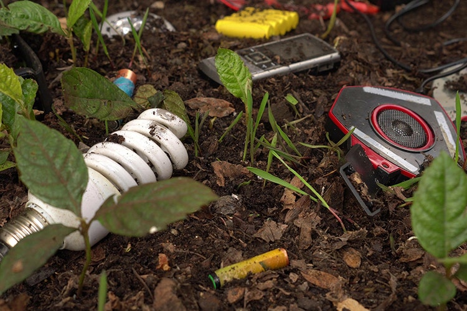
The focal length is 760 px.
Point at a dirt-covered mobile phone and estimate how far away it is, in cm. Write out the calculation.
Location: (282, 57)
Endpoints: (200, 67), (337, 51)
Size in pixels = √((337 − 200)² + (67 − 51)²) = 138 px
True size ≈ 10.1 cm
Distance from the camera = focal length × true size ÷ size in pixels = 760 × 10.1 ÷ 138 = 55.6 cm
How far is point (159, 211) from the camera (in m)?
0.362
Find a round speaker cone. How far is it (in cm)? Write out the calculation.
Location: (402, 127)
Endpoints: (373, 111), (432, 143)
Size in pixels = √((432 − 373)² + (143 − 111)²) = 67 px
True size ≈ 4.3 cm
Distance from the camera = focal length × true size ÷ size in pixels = 760 × 4.3 ÷ 67 = 48.8 cm
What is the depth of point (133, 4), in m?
0.653
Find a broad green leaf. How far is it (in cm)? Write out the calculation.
Location: (154, 206)
Endpoints: (99, 221), (210, 190)
Size in pixels = √((210 − 99)² + (221 − 190)²) = 115 px
True size ≈ 5.5 cm
Distance from the camera = focal length × true size ÷ size in pixels = 760 × 5.5 ÷ 115 = 36.3 cm
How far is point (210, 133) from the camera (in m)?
0.492
